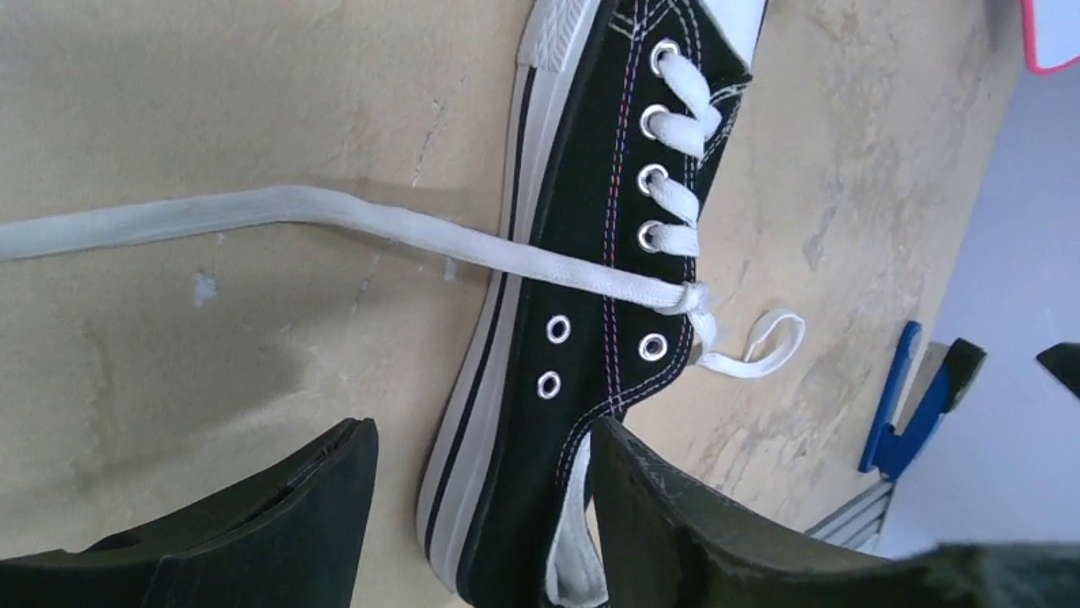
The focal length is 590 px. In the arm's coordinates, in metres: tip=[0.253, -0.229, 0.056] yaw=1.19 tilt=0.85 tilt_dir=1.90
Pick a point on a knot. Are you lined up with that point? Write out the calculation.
Knot: at (695, 297)
Going straight down, the gripper lands at: (390, 377)
Error right in the picture ≈ 0.076 m
Error up in the picture ≈ 0.024 m
Picture right, in the arm's axes = (cos(yaw), sin(yaw)) = (cos(1.19), sin(1.19)) = (0.372, 0.928)
Picture up, in the arm's axes = (-sin(yaw), cos(yaw)) = (-0.928, 0.372)
Move = error right × picture right + error up × picture up = 0.076 × (0.372, 0.928) + 0.024 × (-0.928, 0.372) = (0.006, 0.079) m
Target = tip + move = (0.253, -0.229) + (0.006, 0.079) = (0.259, -0.150) m
Length of the move = √(0.006² + 0.079²) = 0.079 m
Lined up (within 0.02 m)? 0.079 ≥ 0.02, so no
